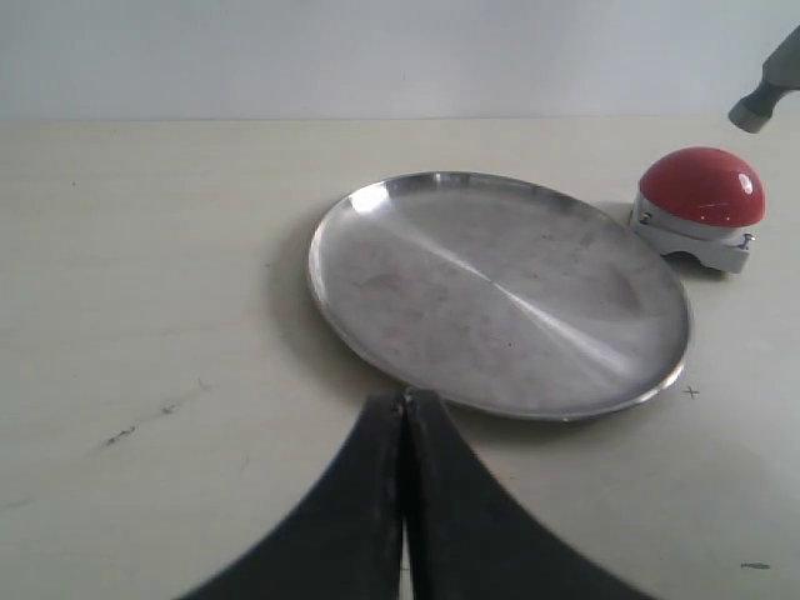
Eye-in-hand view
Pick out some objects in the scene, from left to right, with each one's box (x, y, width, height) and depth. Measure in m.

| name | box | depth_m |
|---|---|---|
| round metal tray | [308, 172, 383, 248] | 0.420 |
| red dome push button | [631, 148, 134, 124] | 0.456 |

